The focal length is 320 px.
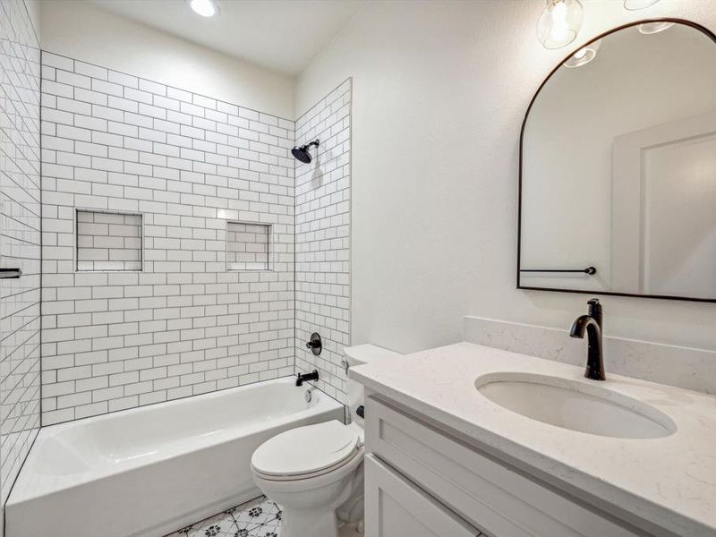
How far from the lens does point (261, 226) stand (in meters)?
2.67

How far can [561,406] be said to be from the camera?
92 cm

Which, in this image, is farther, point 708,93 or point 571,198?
point 571,198

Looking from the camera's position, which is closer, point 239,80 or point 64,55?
point 64,55

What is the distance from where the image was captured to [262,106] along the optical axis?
8.56 feet

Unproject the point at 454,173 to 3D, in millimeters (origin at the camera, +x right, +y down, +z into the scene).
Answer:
(434, -427, 1442)

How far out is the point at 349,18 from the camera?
209cm

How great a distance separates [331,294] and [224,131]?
1461 mm

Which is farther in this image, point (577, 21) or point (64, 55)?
point (64, 55)

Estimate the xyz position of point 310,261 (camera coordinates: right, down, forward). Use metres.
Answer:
(-0.37, -0.05, 2.57)

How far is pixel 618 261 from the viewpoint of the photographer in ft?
3.14

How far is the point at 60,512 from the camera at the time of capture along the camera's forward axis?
1402 mm

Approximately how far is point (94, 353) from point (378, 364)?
1976mm

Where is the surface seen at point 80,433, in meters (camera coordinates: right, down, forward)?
(-1.60, 0.95, 1.92)

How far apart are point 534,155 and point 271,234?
2026mm

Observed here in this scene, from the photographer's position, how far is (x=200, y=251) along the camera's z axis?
236 cm

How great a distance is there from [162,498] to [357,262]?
1.56 m

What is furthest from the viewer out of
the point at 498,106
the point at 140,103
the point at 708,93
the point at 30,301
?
the point at 140,103

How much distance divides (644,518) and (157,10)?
2993mm

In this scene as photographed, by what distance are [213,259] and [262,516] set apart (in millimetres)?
1634

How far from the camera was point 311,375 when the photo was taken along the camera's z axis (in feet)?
7.80

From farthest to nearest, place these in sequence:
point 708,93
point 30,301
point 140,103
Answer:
point 140,103, point 30,301, point 708,93

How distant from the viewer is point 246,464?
6.02ft
